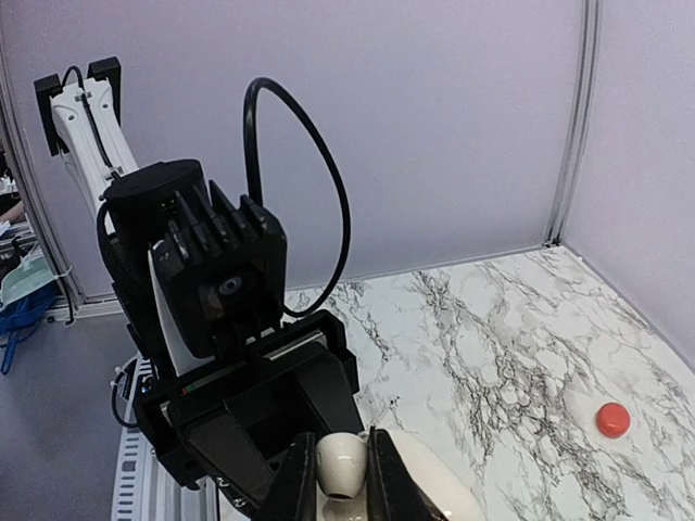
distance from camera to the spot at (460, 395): 43.4 cm
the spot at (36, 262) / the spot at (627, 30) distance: 129.3 cm
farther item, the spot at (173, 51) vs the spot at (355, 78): The spot at (355, 78)
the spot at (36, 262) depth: 65.6 cm
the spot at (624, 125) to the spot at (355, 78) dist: 50.6 cm
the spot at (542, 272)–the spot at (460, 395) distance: 34.0 cm
